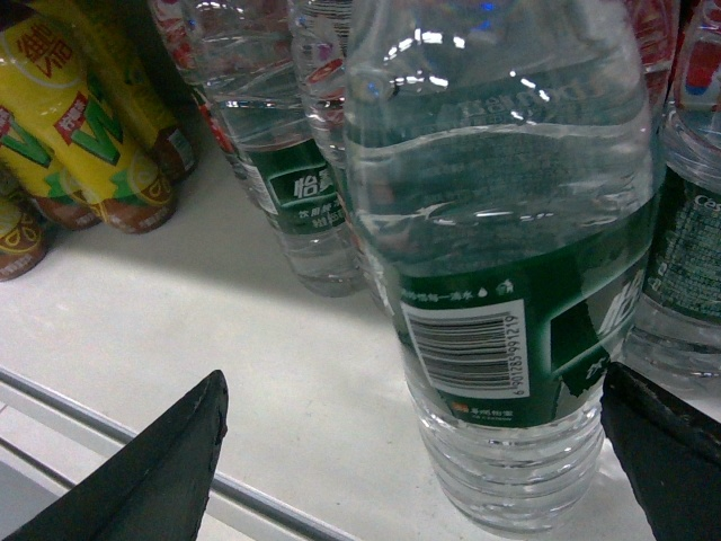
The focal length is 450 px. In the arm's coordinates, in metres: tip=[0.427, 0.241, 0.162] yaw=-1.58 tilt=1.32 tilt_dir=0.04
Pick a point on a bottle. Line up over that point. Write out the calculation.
Bottle: pixel (677, 329)
Going straight down, the gripper lands at: (408, 382)
Error right in the image ≈ 0.097 m
Error up in the image ≈ 0.055 m
Image right, in the arm's axes = (cos(yaw), sin(yaw)) = (cos(-1.58), sin(-1.58)) = (-0.009, -1.000)
Image up, in the arm's axes = (-sin(yaw), cos(yaw)) = (1.000, -0.009)
Move = error right × image right + error up × image up = 0.097 × (-0.009, -1.000) + 0.055 × (1.000, -0.009) = (0.054, -0.097) m
Goal = tip + move = (0.427, 0.241) + (0.054, -0.097) = (0.481, 0.144) m
Distance to move = √(0.054² + (-0.097)²) = 0.111 m
Lined up before the move (within 0.02 m)? 0.111 ≥ 0.02, so no
